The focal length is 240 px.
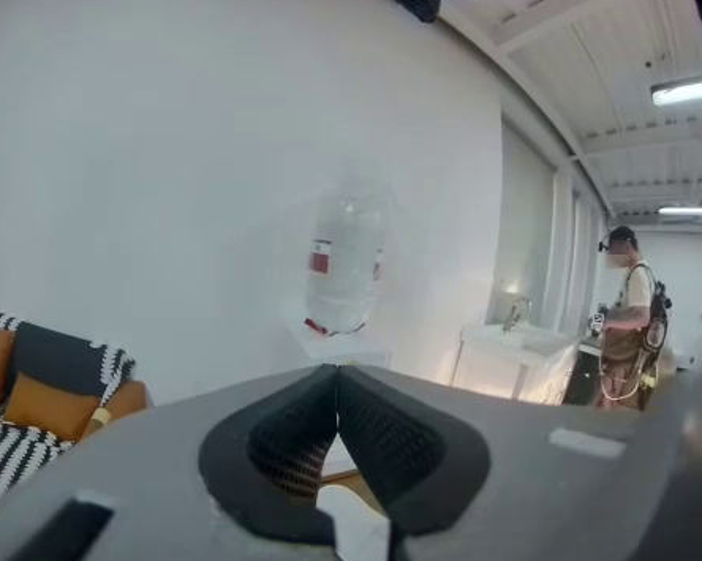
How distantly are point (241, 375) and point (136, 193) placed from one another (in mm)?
777

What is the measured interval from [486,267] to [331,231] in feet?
3.92

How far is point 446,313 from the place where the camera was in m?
1.31

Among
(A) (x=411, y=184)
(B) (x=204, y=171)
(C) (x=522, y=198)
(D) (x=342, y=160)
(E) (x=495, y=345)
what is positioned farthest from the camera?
(C) (x=522, y=198)

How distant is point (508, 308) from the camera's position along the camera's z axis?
1965 mm

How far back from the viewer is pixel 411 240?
112.1 cm

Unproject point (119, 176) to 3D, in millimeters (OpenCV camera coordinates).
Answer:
(-802, -339, 564)

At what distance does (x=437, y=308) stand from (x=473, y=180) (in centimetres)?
80.2

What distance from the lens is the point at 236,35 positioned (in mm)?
617

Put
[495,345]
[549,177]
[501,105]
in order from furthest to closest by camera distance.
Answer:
[549,177]
[501,105]
[495,345]

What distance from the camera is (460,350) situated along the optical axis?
140.5 centimetres

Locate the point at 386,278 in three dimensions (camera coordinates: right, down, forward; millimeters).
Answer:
(161, -6, 1083)

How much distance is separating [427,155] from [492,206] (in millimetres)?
651

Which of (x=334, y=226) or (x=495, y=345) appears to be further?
(x=495, y=345)

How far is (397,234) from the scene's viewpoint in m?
1.08

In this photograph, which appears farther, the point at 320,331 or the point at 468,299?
the point at 468,299

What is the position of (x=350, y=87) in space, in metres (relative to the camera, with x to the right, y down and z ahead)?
(0.008, -0.859, 0.867)

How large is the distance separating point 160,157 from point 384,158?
3.011 feet

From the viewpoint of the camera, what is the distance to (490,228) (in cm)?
143.7

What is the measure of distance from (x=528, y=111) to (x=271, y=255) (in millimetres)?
2569

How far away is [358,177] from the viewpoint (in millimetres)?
952

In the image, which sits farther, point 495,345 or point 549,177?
point 549,177

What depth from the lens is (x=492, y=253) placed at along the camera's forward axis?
1.47 m
